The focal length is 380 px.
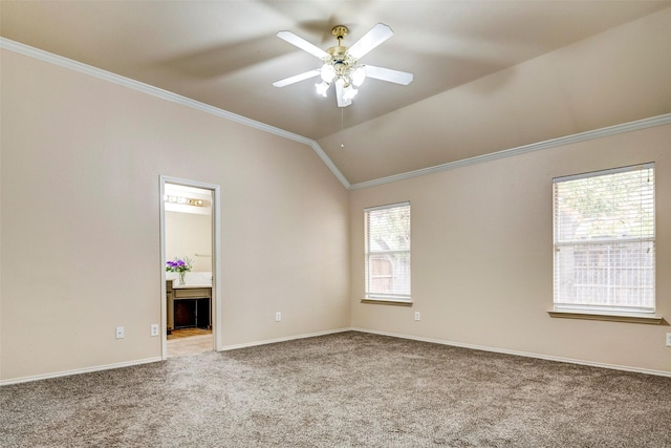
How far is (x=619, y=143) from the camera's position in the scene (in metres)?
3.78

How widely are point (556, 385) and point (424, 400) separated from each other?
4.05 ft

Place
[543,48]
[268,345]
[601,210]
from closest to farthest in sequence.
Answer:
[543,48], [601,210], [268,345]

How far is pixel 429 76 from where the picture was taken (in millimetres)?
3777

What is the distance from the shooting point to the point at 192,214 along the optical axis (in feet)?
24.2

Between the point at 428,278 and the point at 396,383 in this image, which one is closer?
the point at 396,383

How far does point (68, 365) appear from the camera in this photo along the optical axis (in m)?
3.47

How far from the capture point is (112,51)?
340cm

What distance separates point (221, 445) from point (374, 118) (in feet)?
13.0

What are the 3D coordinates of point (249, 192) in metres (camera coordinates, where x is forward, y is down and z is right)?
(4.96, -0.41, -1.12)

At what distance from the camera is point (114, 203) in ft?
12.5

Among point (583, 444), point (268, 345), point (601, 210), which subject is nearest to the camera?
point (583, 444)

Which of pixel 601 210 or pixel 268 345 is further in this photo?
pixel 268 345

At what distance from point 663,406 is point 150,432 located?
3.49m

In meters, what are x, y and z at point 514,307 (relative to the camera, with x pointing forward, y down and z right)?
(4.39, 0.96, 2.04)

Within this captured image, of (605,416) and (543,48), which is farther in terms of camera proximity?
(543,48)

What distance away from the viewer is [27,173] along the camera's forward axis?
11.0 ft

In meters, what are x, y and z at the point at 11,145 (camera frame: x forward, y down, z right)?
(3.27, -0.67, -2.77)

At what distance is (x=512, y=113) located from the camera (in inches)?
160

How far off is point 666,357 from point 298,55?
4.27 meters

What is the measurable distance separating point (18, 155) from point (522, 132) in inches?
193

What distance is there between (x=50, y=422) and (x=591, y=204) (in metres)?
4.95

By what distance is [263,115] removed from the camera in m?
4.81
